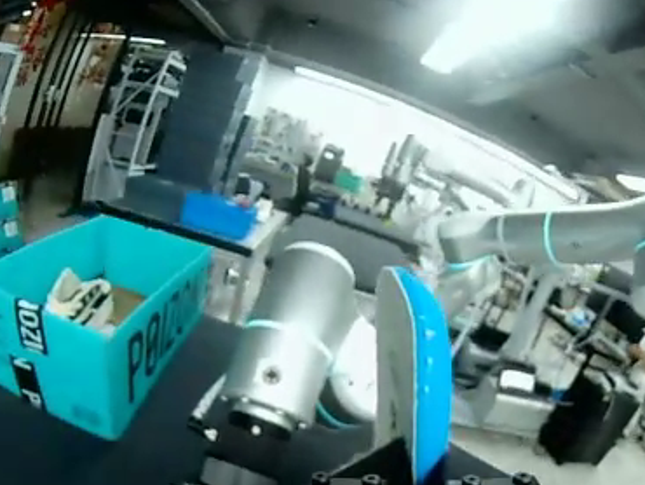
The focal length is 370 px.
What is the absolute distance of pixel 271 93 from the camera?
5.032 meters

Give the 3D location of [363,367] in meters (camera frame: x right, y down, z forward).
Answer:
(0.045, 0.144, 0.410)

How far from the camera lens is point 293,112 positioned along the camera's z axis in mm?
5019

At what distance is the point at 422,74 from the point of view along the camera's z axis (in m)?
4.573

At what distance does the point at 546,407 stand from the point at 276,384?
2108mm

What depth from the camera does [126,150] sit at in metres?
4.303

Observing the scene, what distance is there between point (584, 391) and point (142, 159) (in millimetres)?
5179

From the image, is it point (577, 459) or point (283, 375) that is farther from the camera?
point (577, 459)

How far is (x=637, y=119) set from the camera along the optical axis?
2.643 m

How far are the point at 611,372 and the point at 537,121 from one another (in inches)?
151.55

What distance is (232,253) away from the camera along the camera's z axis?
1.487 meters

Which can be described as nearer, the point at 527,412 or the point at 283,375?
the point at 283,375

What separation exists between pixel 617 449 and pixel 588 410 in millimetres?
987

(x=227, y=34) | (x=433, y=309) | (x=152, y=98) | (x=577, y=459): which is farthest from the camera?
(x=227, y=34)

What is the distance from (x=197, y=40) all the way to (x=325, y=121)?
7.758 feet

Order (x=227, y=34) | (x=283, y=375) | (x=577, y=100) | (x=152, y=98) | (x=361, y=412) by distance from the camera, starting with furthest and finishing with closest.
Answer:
(x=227, y=34) > (x=152, y=98) > (x=577, y=100) > (x=361, y=412) > (x=283, y=375)

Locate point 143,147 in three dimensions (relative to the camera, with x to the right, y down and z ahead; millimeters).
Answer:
(-2395, -1310, 4347)

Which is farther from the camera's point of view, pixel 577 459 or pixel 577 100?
pixel 577 100

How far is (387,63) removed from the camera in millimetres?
4736

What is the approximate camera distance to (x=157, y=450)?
1.298 feet

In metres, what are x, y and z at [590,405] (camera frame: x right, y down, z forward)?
(1.501, 0.902, 1.540)

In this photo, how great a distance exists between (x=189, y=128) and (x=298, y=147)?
3279 mm

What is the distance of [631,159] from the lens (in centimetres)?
349.7
